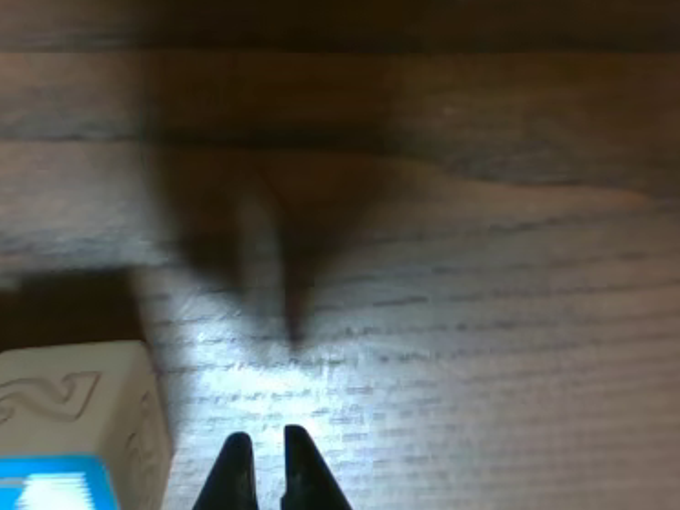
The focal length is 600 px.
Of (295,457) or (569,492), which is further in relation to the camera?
(569,492)

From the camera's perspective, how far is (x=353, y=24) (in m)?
0.088

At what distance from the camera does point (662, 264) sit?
10.7cm

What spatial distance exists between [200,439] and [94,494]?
37mm

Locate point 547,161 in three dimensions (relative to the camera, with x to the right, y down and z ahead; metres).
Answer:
(0.032, -0.015, 0.099)

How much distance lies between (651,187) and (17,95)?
3.98 inches

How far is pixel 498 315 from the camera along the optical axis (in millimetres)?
109

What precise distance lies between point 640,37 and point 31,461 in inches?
4.16

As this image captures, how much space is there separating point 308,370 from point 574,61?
0.066 m

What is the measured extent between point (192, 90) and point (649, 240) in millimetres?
78

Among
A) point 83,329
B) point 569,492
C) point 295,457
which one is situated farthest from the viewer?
point 569,492

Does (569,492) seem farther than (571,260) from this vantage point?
Yes

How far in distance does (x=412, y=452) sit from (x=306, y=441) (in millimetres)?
41

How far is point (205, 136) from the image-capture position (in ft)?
0.302

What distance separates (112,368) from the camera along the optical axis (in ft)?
0.320

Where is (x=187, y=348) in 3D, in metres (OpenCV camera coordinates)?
(-0.028, 0.017, 0.107)

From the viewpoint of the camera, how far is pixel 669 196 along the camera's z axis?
0.103 metres

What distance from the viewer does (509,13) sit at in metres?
0.090

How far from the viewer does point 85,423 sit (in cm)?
8.4

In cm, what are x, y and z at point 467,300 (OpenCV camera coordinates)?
(2.1, 0.8, 10.7)

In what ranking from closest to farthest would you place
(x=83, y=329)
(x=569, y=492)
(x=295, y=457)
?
(x=295, y=457) → (x=83, y=329) → (x=569, y=492)

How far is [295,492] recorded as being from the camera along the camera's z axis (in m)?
0.071
